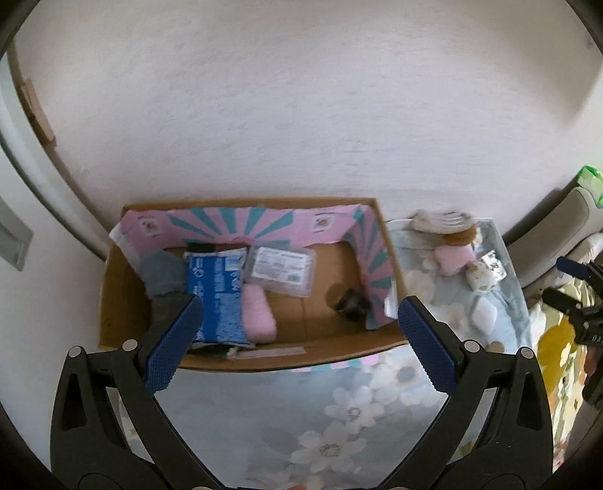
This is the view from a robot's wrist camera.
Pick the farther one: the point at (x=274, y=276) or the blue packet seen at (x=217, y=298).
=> The point at (x=274, y=276).
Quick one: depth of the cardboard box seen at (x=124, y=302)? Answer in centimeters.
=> 21.9 cm.
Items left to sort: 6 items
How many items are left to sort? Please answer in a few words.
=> 6 items
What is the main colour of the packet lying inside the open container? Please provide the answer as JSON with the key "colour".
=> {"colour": "blue"}
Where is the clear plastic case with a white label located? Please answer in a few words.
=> In the cardboard box
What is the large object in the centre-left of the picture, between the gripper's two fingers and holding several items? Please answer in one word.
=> Box
